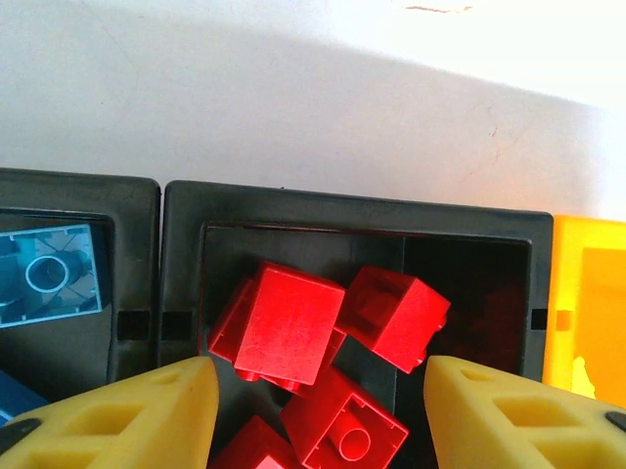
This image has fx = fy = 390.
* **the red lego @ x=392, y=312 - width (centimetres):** 3.1
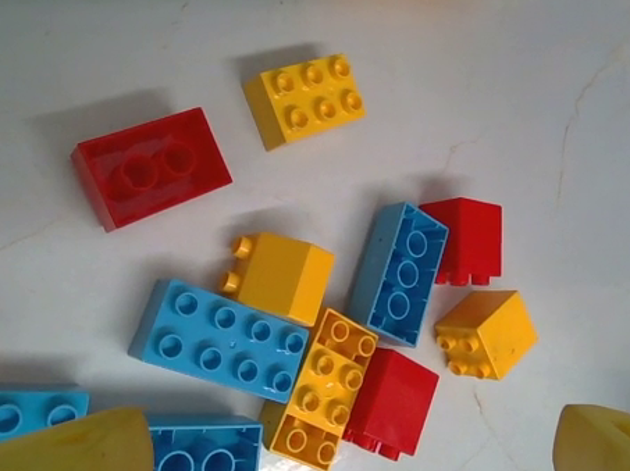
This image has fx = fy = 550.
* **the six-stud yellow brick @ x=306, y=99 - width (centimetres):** 3.1
